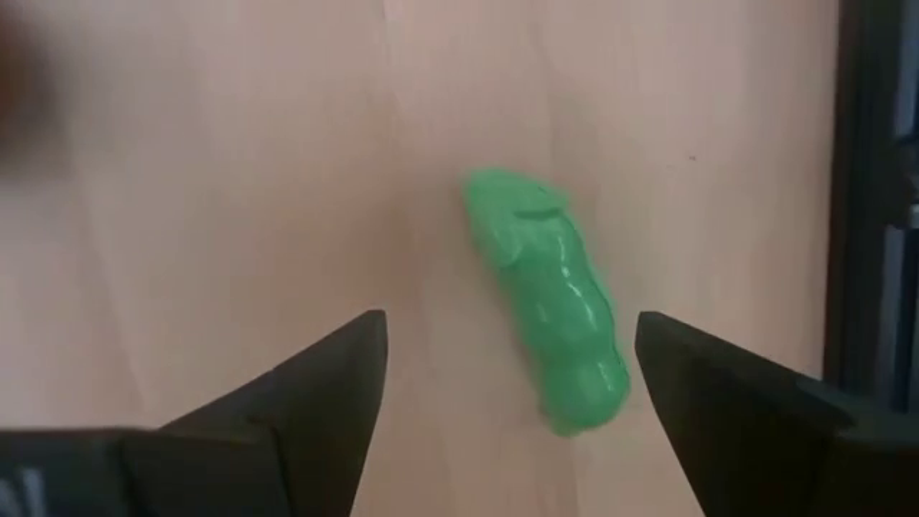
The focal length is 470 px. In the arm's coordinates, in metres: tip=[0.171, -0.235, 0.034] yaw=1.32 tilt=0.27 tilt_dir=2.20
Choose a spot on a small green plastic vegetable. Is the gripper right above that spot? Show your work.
Small green plastic vegetable: pixel (524, 229)
Going straight down, the gripper lands at: (470, 296)
Error right in the picture ≈ 0.011 m
Error up in the picture ≈ 0.023 m
Picture right, in the arm's axes = (cos(yaw), sin(yaw)) = (cos(1.32), sin(1.32)) = (0.248, 0.969)
Picture up, in the arm's axes = (-sin(yaw), cos(yaw)) = (-0.969, 0.248)
Move = error right × picture right + error up × picture up = 0.011 × (0.248, 0.969) + 0.023 × (-0.969, 0.248) = (-0.020, 0.016) m
Target = tip + move = (0.171, -0.235) + (-0.020, 0.016) = (0.151, -0.219) m
Length of the move = √((-0.020)² + 0.016²) = 0.026 m
Lined up (within 0.02 m)? 0.026 ≥ 0.02, so no
